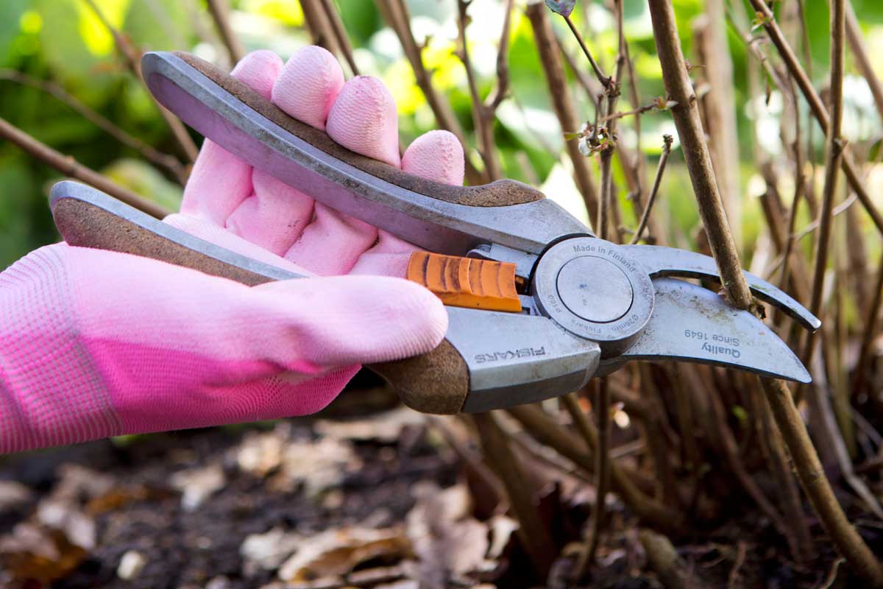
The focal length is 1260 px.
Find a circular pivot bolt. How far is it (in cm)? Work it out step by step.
Location: (594, 291)
Endpoints: (541, 255), (645, 325)
Size in the image = √((645 − 541)² + (325 − 255)²) = 125 px
True size ≈ 3.4 cm
Depth = focal length × true size / size in the image = 1260 × 3.4 / 125 = 34.3 cm
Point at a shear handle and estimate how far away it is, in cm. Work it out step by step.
Location: (201, 255)
Endpoints: (53, 191), (466, 393)
Size in the image = √((466 − 53)² + (393 − 191)²) = 460 px
True size ≈ 11.9 cm
Depth = focal length × true size / size in the image = 1260 × 11.9 / 460 = 32.6 cm
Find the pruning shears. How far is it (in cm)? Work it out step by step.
Location: (469, 259)
Endpoints: (57, 185), (809, 381)
Size in the image = √((809 − 57)² + (381 − 185)²) = 777 px
True size ≈ 20.9 cm
Depth = focal length × true size / size in the image = 1260 × 20.9 / 777 = 33.9 cm
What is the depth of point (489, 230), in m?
0.348
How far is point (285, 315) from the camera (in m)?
0.307
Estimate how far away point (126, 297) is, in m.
0.307
